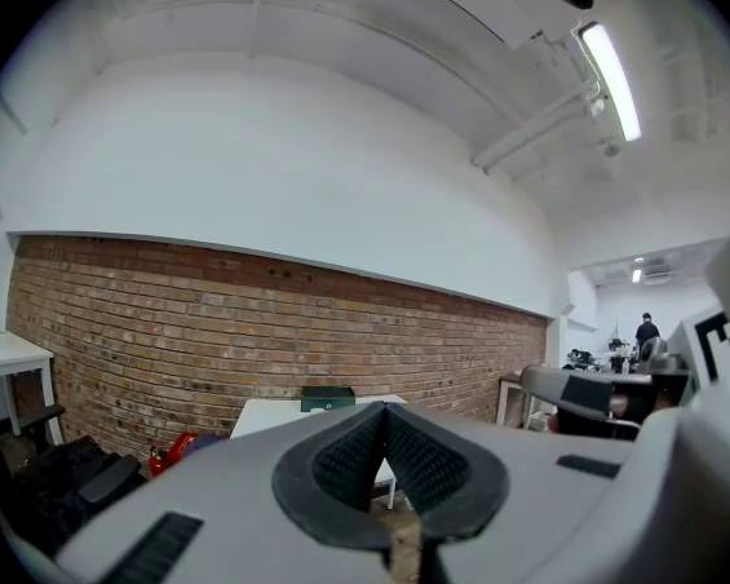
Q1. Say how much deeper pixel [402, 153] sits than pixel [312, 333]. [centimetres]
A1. I'd say 27 centimeters.

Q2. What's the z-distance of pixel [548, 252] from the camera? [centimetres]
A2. Maybe 219 centimeters.

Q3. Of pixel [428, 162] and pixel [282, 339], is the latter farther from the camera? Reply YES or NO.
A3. NO

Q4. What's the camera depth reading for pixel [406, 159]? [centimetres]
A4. It's roughly 124 centimeters from the lens.

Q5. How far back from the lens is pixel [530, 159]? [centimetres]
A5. 171 centimeters, roughly.

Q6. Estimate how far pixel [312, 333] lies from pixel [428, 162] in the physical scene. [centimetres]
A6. Somewhere around 149 centimeters.

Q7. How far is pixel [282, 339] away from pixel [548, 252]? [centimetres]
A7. Around 348 centimeters.

